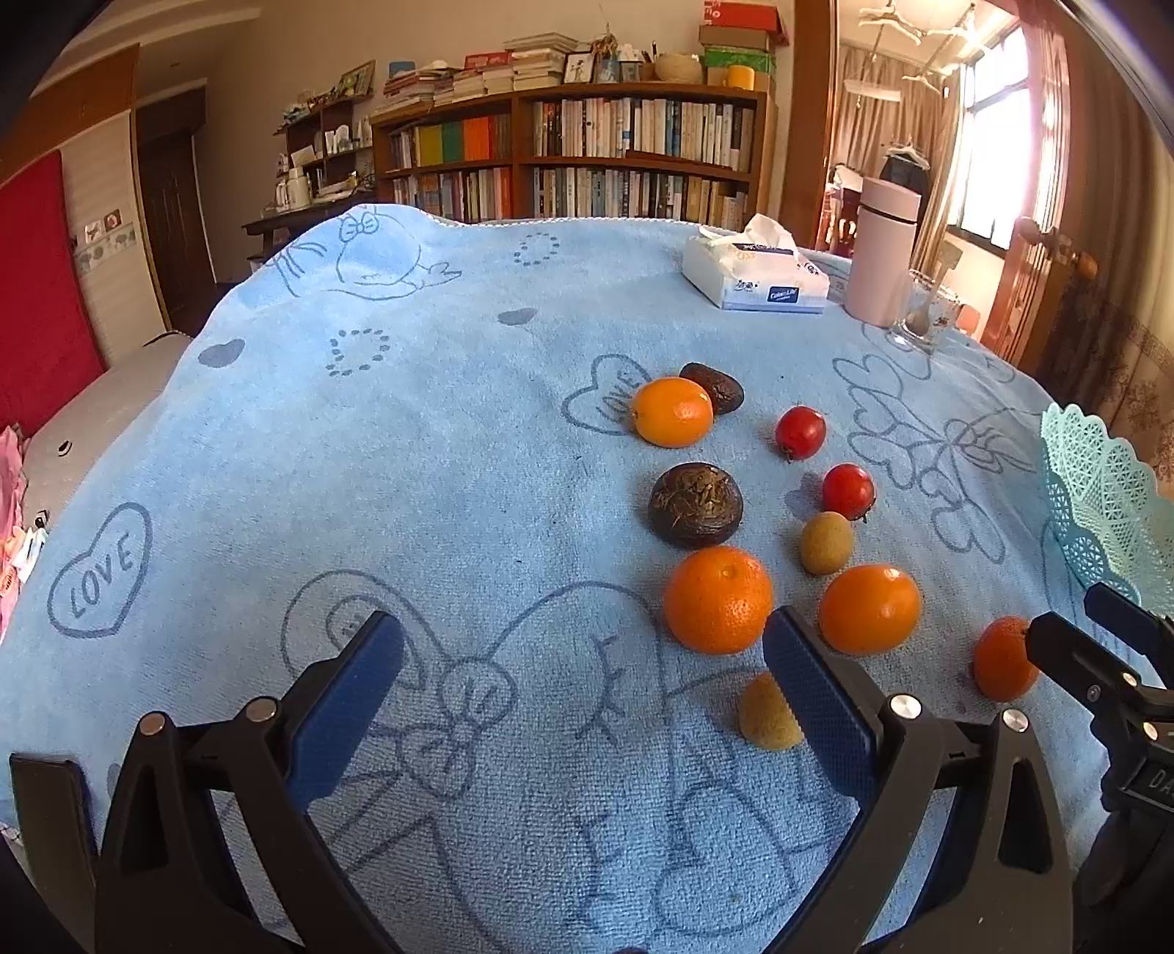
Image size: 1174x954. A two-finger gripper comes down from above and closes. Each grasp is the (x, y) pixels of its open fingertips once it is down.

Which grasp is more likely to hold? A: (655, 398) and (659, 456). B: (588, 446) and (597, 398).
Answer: A

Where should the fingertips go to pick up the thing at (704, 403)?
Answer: [[610, 426], [725, 423]]

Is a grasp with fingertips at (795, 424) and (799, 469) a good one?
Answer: Yes

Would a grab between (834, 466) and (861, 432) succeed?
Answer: No

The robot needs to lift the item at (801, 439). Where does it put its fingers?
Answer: [[759, 451], [828, 437]]

